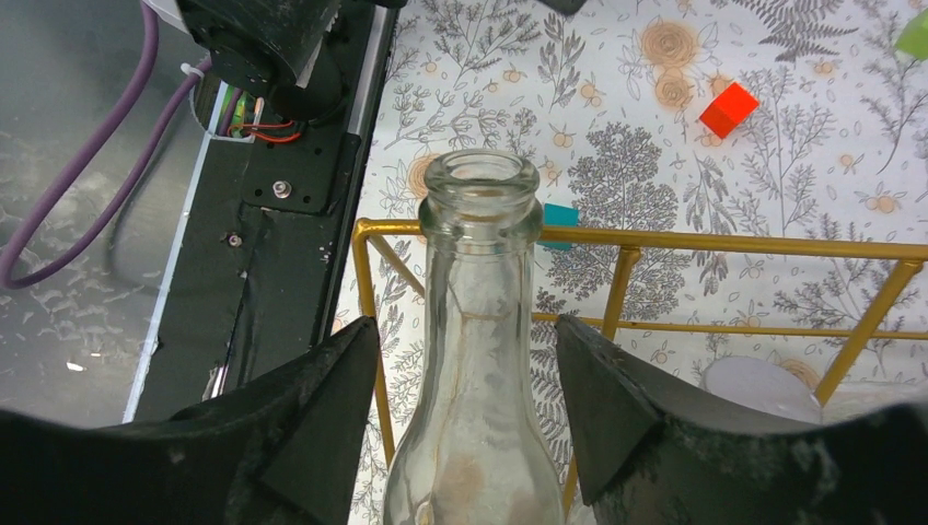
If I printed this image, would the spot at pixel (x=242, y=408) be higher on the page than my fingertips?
No.

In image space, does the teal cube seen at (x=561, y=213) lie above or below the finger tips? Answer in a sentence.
The teal cube seen at (x=561, y=213) appears above the finger tips in the picture.

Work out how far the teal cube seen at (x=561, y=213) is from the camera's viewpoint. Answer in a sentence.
The distance from the camera to the teal cube seen at (x=561, y=213) is 33.7 cm.

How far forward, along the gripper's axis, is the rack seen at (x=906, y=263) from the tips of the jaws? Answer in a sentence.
The forward distance from the fingertips along the tool axis to the rack seen at (x=906, y=263) is 1.0 cm.

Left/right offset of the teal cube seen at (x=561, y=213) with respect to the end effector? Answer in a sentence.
The left/right displacement of the teal cube seen at (x=561, y=213) relative to the tool tip is 6.7 cm right.

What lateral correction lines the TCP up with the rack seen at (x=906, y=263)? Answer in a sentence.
Laterally, the rack seen at (x=906, y=263) lies away from the gripper tips by 13.2 cm right.

